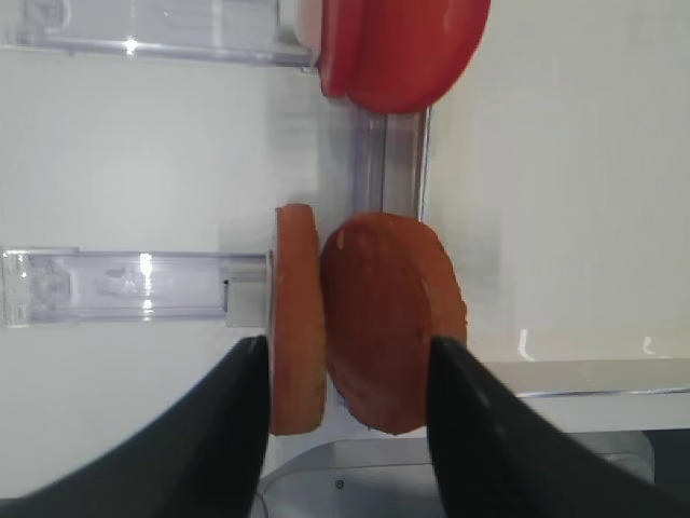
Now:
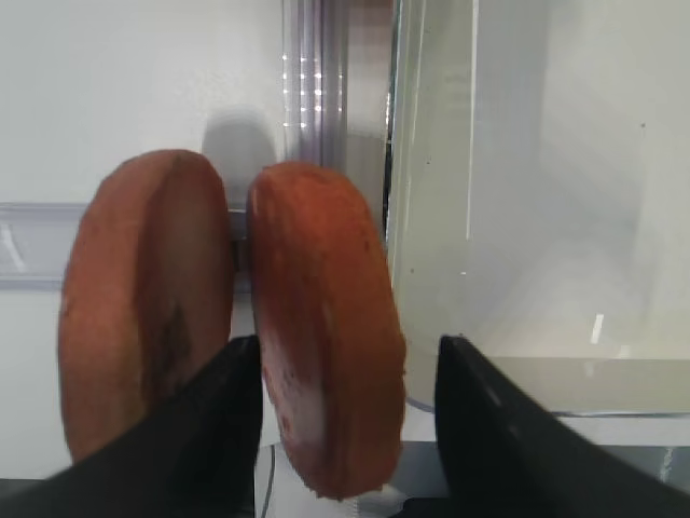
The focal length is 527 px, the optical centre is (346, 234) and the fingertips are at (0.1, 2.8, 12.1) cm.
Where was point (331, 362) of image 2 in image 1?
[430, 312]
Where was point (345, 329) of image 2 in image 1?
[436, 294]
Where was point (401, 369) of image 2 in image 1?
[464, 320]
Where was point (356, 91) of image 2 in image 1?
[389, 193]
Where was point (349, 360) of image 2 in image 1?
[440, 311]
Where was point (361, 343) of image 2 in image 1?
[445, 302]
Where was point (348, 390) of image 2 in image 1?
[441, 328]
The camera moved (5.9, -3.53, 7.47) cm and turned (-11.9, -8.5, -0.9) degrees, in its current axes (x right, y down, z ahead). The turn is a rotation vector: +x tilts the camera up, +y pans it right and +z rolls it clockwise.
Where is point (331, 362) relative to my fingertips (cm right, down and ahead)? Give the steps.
Same point in image 1: (430, 312)
Lens distortion: small
With the camera's turn undone = (430, 312) rotated by (11.9, 8.5, 0.9) degrees = (511, 205)
Shift in x = 511 - 331 = 180 px
Pixels from centre = 511 - 346 = 165 px
Depth = (focal length * move right - pixels from centre * move ahead) / shift = (527 * 5.9 - 165 * 7.47) / 180 = (3109.3 - 1232.55) / 180 = 1876.75 / 180 = 10.4 cm
Right of the camera = (x - centre x) * depth / focal length = (331 - 346) * 10.4 / 527 = -0.3 cm
Down from the camera = (y - centre y) * depth / focal length = (362 - 234) * 10.4 / 527 = 2.5 cm
From the fingertips = (right, down, depth) - fingertips = (-0.3, 2.5, 10.4) - (0.1, 2.8, 12.1) = (-0.4, -0.3, -1.7) cm
Is that point where the fingertips would close? yes
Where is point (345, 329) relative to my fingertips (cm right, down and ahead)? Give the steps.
Same point in image 1: (436, 294)
Lens distortion: small
With the camera's turn undone = (436, 294) rotated by (11.9, 8.5, 0.9) degrees = (519, 186)
Shift in x = 519 - 345 = 174 px
Pixels from centre = 519 - 346 = 173 px
Depth = (focal length * move right - pixels from centre * move ahead) / shift = (527 * 5.9 - 173 * 7.47) / 174 = (3109.3 - 1292.31) / 174 = 1816.99 / 174 = 10.4 cm
Right of the camera = (x - centre x) * depth / focal length = (345 - 346) * 10.4 / 527 = 0.0 cm
Down from the camera = (y - centre y) * depth / focal length = (329 - 234) * 10.4 / 527 = 1.9 cm
From the fingertips = (right, down, depth) - fingertips = (0.0, 1.9, 10.4) - (0.1, 2.8, 12.1) = (-0.1, -0.9, -1.7) cm
Is that point where the fingertips would close? maybe
